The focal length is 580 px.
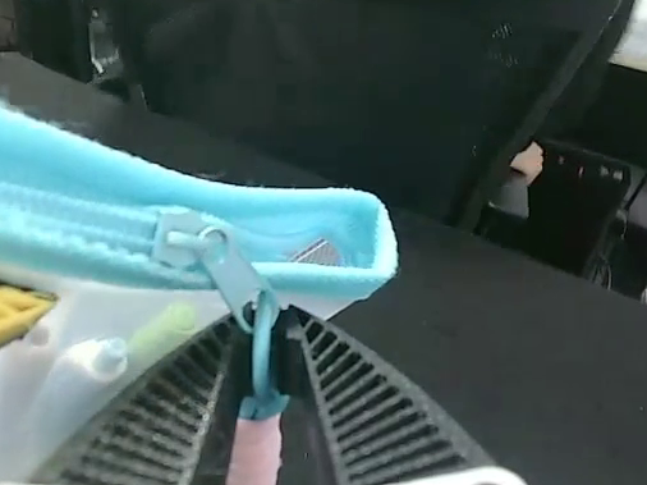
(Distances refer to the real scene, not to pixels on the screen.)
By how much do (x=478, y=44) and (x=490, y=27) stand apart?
15 millimetres

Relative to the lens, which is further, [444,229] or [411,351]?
[444,229]

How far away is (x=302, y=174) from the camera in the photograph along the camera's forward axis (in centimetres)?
50.6

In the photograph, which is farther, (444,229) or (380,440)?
(444,229)

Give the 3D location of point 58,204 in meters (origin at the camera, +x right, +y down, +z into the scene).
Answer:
(-0.047, -0.007, 0.101)

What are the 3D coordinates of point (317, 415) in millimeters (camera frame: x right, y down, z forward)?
(-1, 30, 103)

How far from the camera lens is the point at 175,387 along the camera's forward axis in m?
0.10

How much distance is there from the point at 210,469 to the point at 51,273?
44mm

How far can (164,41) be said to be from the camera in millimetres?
548

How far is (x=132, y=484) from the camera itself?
8.2cm

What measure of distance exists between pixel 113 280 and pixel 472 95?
392 mm

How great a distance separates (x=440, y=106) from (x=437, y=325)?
0.19m

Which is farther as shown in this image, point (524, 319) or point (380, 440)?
point (524, 319)

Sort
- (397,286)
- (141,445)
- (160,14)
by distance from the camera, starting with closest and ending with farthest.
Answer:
(141,445) < (397,286) < (160,14)

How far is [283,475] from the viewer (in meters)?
0.26

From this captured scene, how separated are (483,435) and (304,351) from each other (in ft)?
0.70

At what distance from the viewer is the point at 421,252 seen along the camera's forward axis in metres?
0.42

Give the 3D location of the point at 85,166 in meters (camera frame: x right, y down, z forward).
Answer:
(-0.043, -0.014, 0.104)

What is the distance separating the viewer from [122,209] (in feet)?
0.35

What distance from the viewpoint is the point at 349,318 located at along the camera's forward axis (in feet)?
1.15

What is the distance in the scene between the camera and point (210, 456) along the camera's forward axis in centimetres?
9.4

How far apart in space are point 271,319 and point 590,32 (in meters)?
0.36

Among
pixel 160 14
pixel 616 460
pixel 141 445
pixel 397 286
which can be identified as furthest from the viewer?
pixel 160 14
